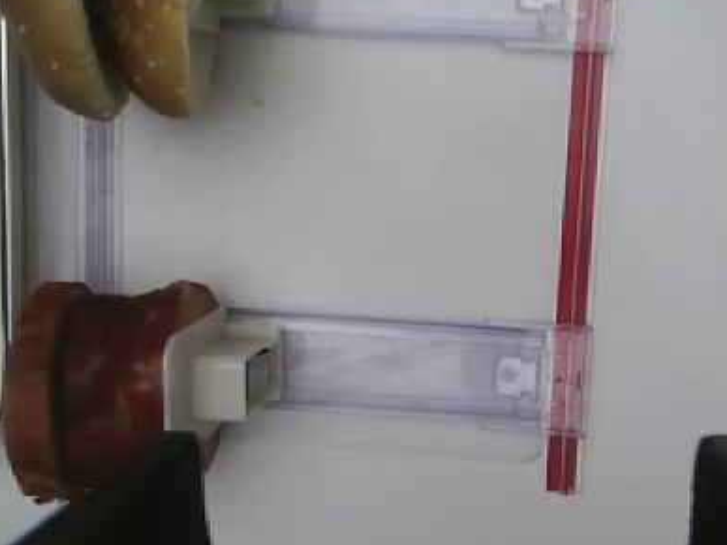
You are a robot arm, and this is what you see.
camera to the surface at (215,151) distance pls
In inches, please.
It's about 12.5 inches away.
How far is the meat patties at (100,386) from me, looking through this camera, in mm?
About 275 millimetres.
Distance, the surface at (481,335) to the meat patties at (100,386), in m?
approx 0.122 metres
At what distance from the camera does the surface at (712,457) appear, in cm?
The camera is 10.7 centimetres from the surface at (712,457).
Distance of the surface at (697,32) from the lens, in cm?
It's 28.7 centimetres away.
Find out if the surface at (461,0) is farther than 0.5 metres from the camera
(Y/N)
N
